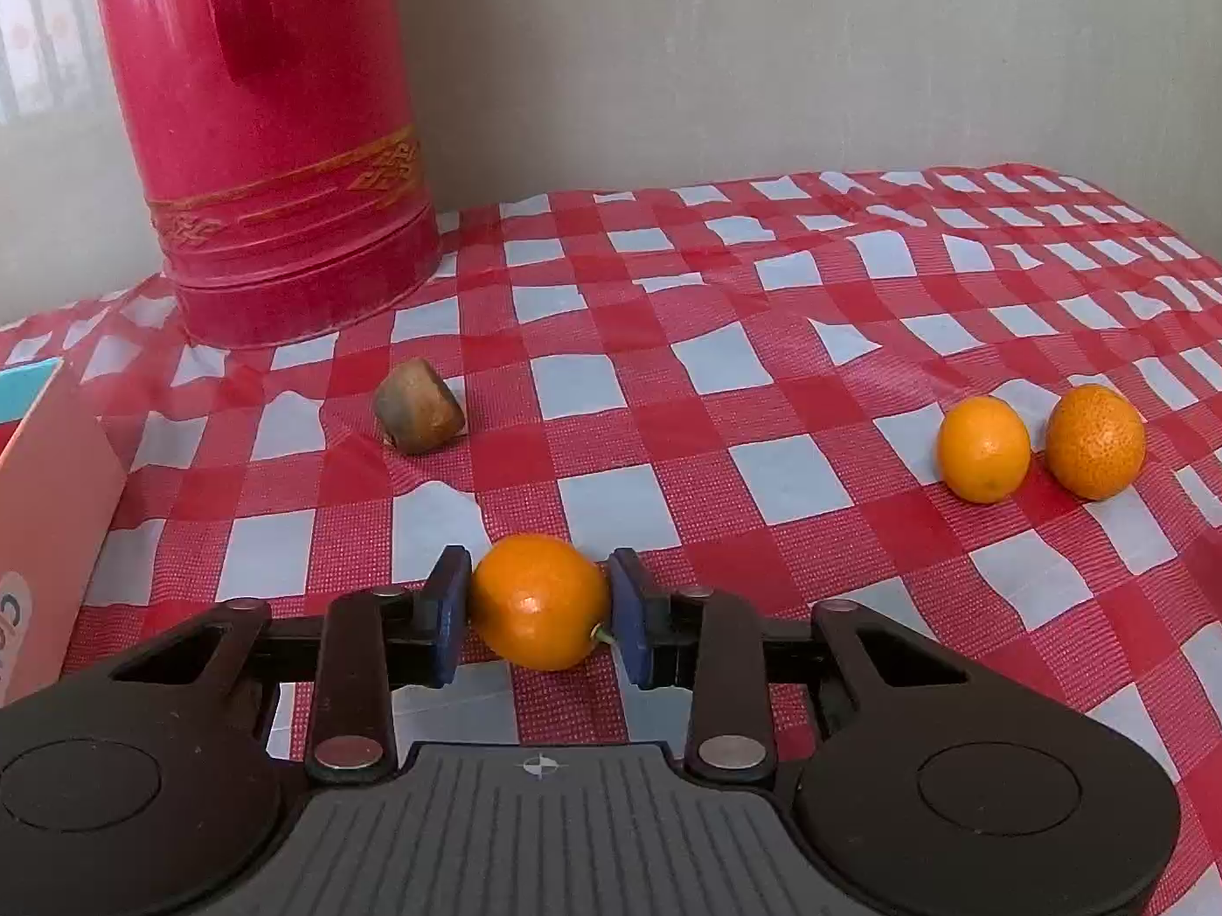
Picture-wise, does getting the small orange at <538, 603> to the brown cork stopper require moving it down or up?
up
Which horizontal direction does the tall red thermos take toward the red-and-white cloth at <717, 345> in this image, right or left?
right
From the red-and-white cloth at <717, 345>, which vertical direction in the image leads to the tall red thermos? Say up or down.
up
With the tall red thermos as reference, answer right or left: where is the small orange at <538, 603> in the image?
right
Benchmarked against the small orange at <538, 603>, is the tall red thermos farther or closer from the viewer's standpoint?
farther
